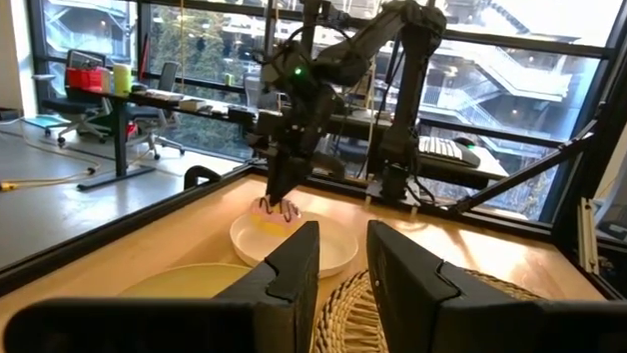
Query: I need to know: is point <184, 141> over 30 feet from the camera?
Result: no
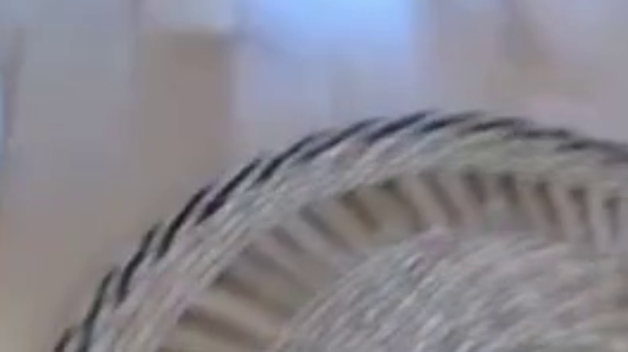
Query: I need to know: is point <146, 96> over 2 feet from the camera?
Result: no
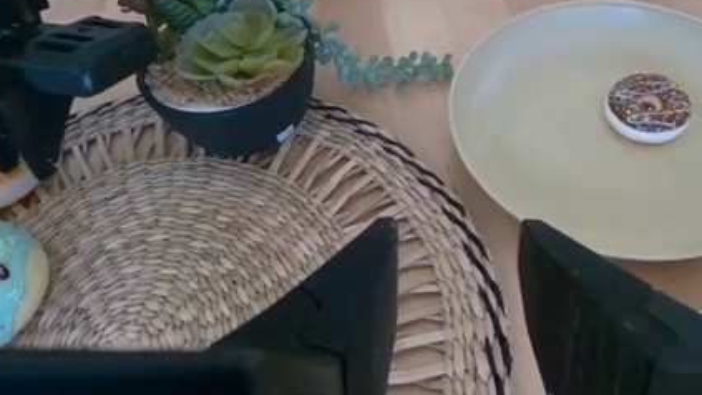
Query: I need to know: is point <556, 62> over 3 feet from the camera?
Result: no
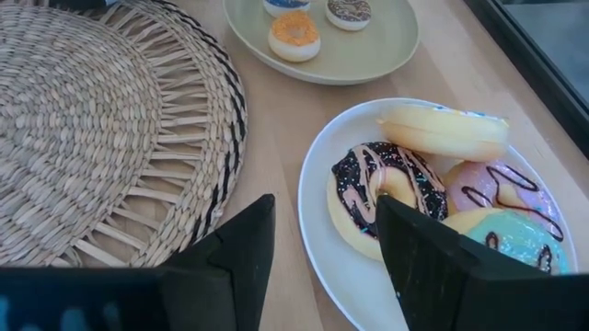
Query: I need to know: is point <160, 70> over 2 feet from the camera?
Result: no
